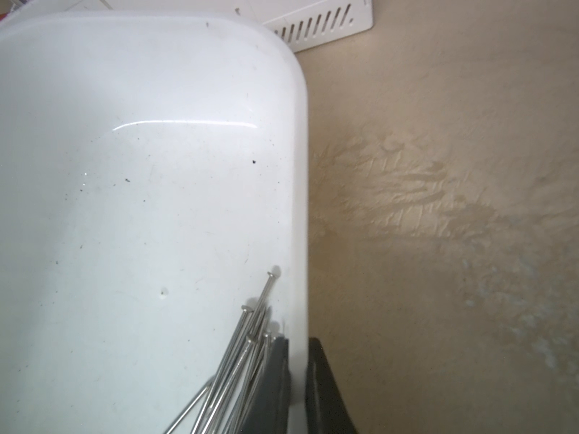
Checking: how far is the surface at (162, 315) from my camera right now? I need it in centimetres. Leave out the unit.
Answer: 14.1
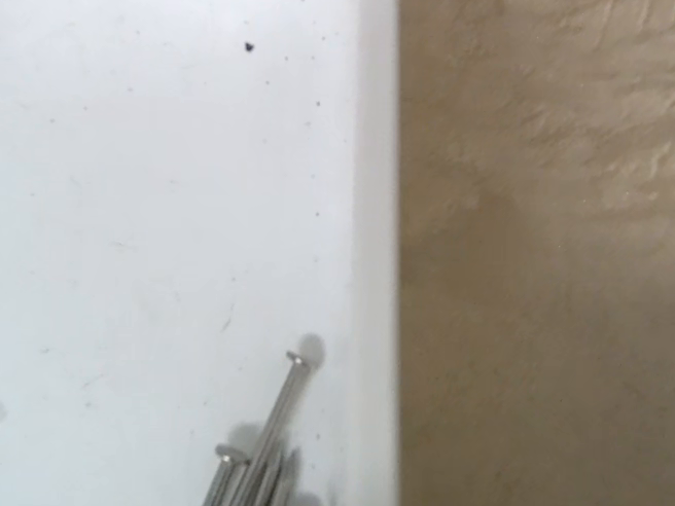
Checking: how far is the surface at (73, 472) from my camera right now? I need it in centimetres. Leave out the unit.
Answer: 14.3
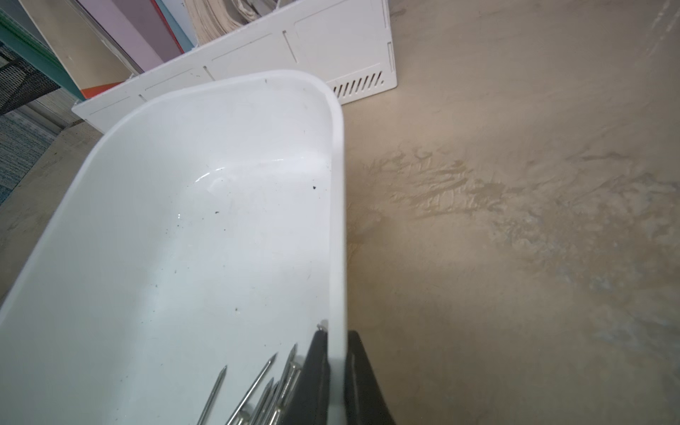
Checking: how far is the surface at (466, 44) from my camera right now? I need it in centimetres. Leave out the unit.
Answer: 23.3
